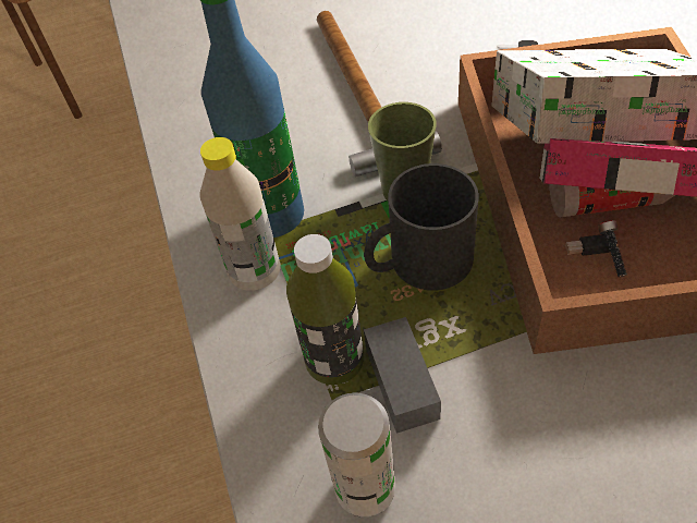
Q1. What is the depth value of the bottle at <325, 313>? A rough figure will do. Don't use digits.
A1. sixty centimetres

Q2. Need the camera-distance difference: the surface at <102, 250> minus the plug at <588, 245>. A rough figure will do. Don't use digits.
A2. one hundred twenty-nine centimetres

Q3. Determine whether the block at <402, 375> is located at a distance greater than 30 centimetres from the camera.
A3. yes

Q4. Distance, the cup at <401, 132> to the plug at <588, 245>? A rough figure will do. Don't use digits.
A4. twenty-four centimetres

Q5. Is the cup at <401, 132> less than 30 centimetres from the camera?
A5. no

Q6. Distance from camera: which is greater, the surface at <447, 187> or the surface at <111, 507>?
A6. the surface at <111, 507>

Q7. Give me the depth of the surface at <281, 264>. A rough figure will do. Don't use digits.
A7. eighty centimetres

